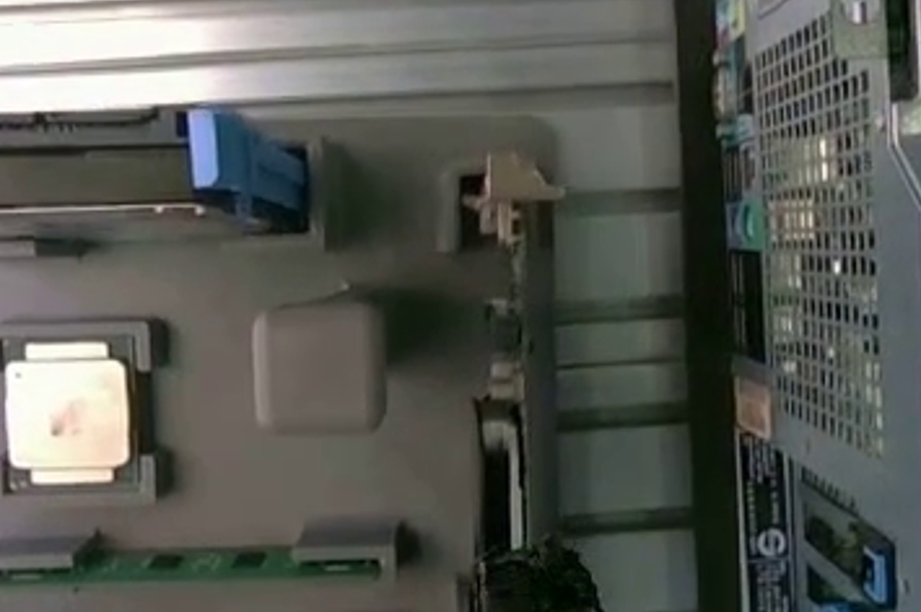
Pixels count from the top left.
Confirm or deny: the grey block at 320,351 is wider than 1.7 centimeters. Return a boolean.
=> true
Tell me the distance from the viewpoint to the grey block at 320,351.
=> That's 23.1 centimeters.
